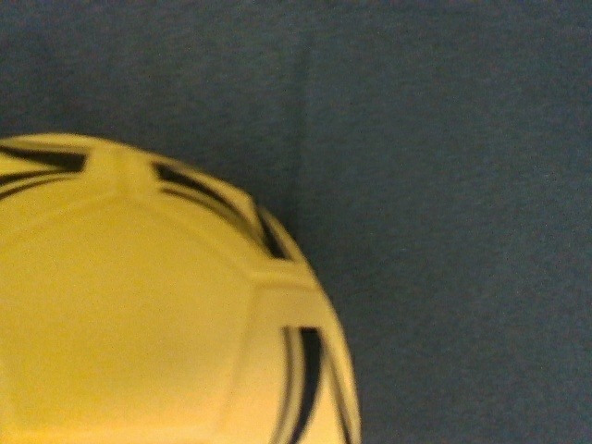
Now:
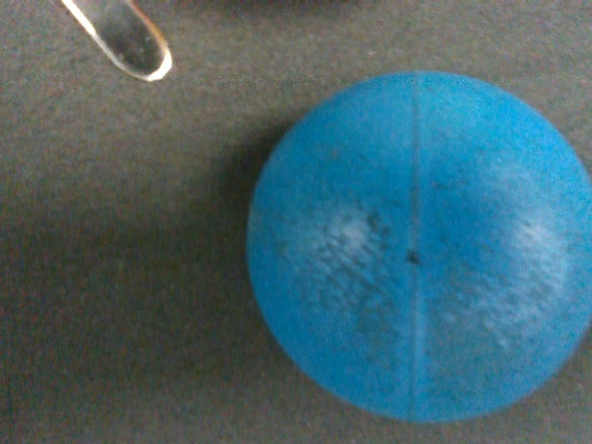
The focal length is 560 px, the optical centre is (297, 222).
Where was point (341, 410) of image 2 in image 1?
out of view
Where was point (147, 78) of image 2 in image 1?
out of view
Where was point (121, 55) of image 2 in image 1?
out of view
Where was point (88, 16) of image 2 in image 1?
out of view
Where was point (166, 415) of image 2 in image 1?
out of view
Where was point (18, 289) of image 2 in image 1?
[570, 125]
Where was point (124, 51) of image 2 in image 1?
out of view
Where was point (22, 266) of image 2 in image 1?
[574, 112]
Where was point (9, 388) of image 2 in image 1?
[553, 184]
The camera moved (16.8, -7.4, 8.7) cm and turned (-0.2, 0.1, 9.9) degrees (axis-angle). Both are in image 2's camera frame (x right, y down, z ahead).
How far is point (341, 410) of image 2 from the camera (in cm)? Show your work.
Same point in image 1: out of view, so can't triangulate
Depth by eye: about 13.8 cm
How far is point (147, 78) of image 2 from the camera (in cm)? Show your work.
Same point in image 1: out of view, so can't triangulate
Depth by eye: about 13.8 cm
